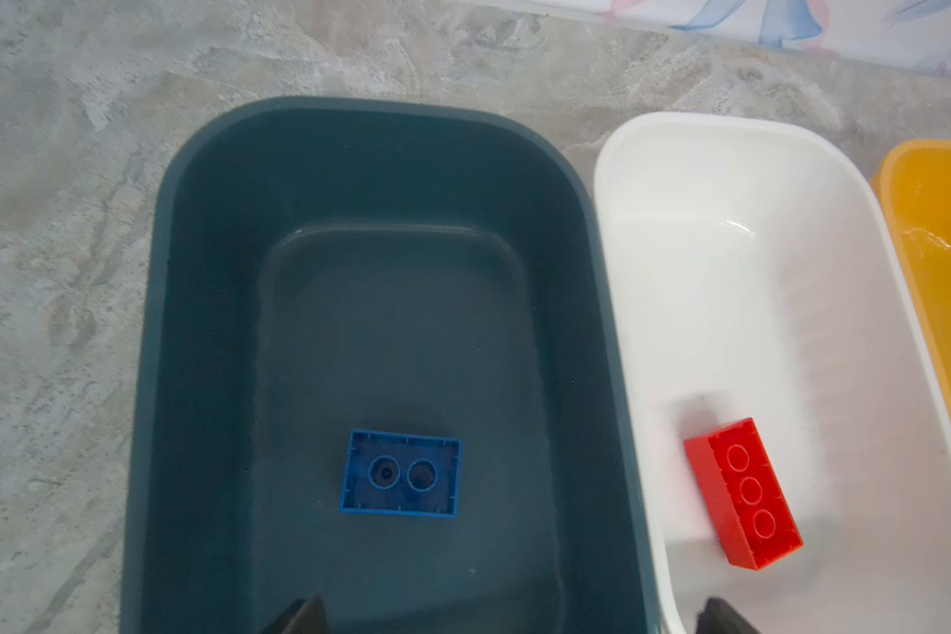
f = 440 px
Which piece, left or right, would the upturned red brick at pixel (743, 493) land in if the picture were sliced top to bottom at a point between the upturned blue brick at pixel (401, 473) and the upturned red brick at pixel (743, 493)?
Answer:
right
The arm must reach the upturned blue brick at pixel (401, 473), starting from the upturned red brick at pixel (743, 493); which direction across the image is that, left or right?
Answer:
left
